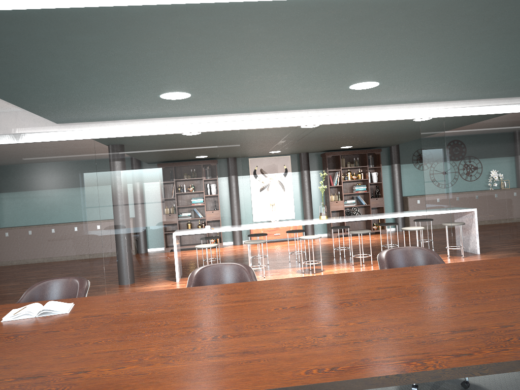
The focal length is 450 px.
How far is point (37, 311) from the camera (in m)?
2.12
